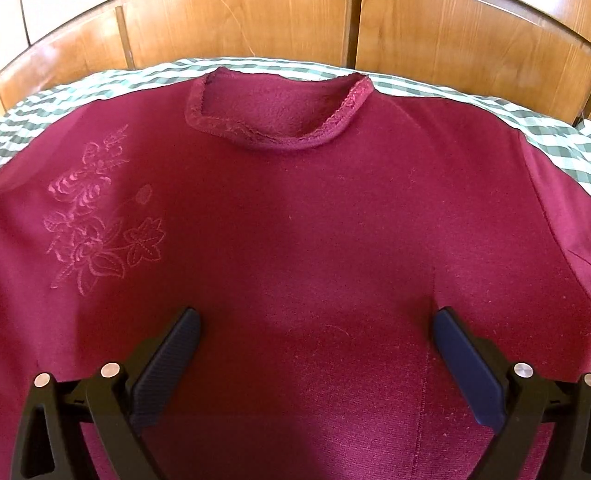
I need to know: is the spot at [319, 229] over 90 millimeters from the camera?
yep
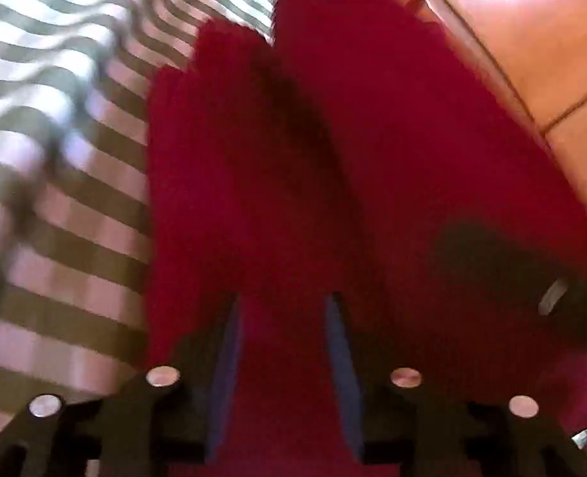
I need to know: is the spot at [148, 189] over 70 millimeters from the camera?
yep
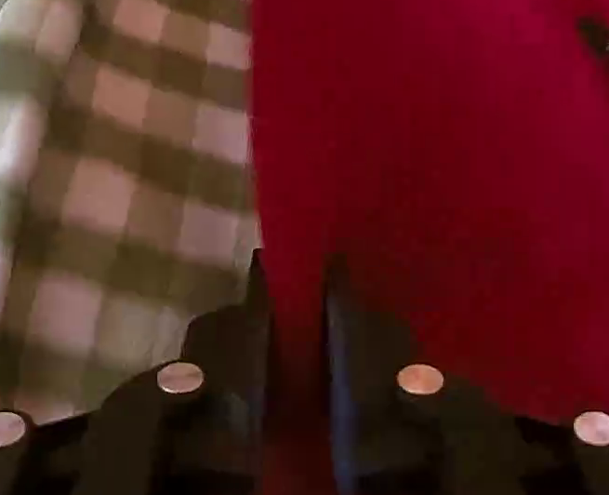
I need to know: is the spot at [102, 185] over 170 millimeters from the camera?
nope
